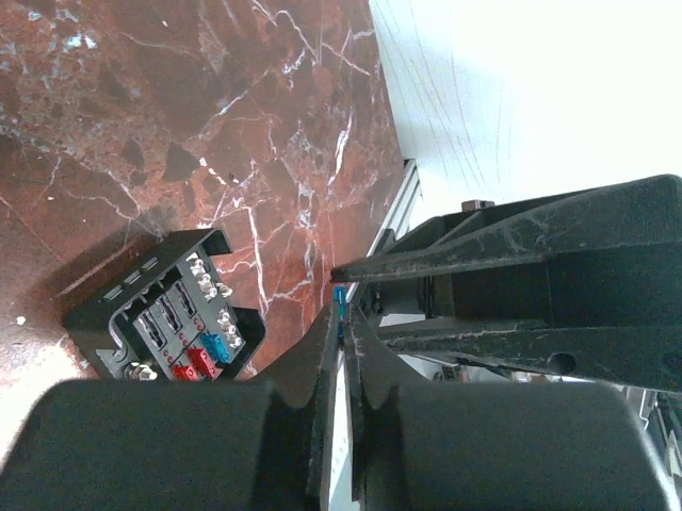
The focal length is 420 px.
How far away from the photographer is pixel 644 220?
137mm

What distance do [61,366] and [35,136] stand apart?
10.4 centimetres

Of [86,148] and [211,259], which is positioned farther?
[211,259]

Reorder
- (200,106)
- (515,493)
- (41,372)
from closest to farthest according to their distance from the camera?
(515,493) < (41,372) < (200,106)

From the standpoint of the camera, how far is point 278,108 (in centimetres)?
35.5

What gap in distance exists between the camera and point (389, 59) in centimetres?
64.2

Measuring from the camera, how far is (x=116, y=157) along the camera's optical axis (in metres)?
0.22

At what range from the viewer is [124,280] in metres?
0.21

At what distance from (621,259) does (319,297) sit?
29.1cm

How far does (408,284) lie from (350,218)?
0.337ft

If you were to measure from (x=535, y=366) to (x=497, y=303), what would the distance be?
0.05 meters

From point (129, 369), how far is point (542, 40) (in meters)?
0.64

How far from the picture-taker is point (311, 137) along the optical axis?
1.333ft

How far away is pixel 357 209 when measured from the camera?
50.4 centimetres

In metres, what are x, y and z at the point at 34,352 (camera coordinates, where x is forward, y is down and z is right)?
(0.179, 0.042, -0.134)

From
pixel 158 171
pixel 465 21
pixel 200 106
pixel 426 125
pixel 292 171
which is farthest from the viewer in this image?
pixel 426 125

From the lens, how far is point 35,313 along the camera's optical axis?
18.0cm

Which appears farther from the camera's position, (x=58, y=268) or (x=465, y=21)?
(x=465, y=21)

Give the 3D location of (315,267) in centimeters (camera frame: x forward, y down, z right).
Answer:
(41.0, 1.0, -2.6)

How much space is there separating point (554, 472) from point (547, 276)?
15.8cm

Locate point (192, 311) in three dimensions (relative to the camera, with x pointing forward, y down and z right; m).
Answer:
(0.229, 0.030, -0.083)

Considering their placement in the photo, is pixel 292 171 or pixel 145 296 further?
pixel 292 171

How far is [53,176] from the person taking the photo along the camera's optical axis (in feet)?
0.62
